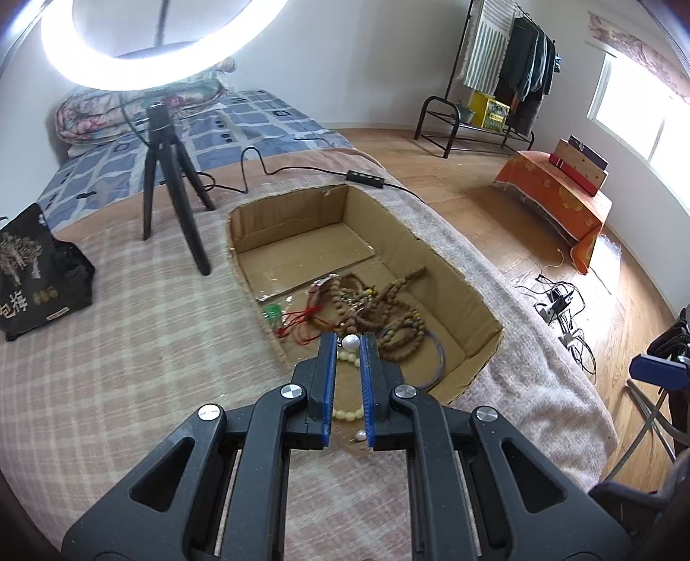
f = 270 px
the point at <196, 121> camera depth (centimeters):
72
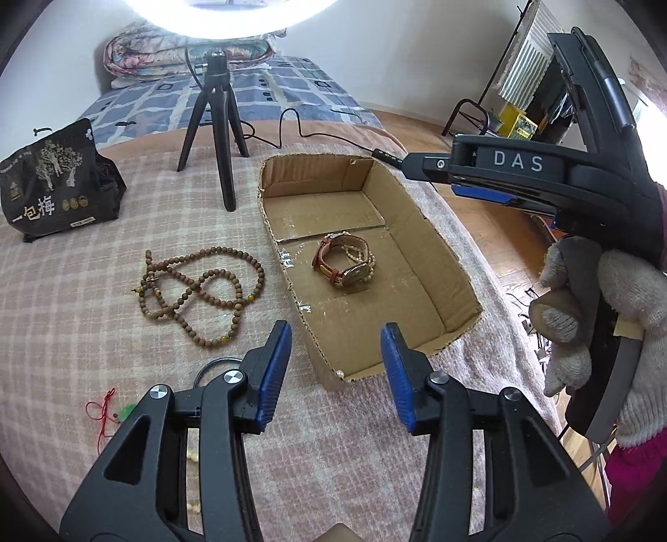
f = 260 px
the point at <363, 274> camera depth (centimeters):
28
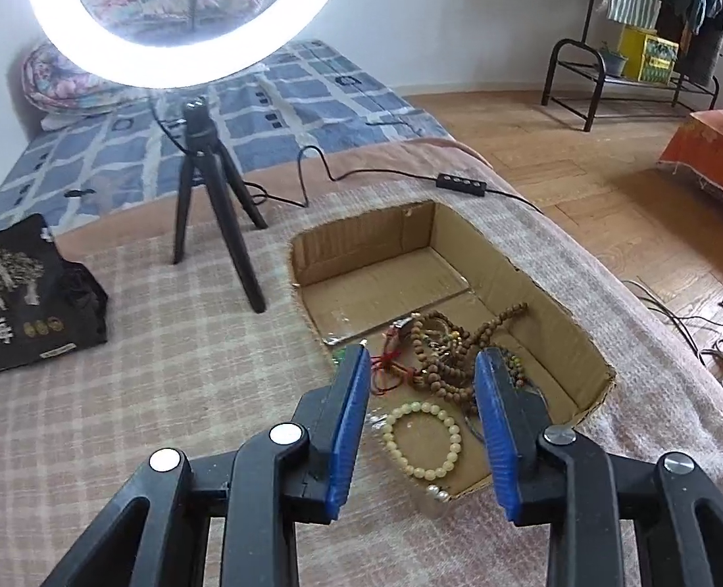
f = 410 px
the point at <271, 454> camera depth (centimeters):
8
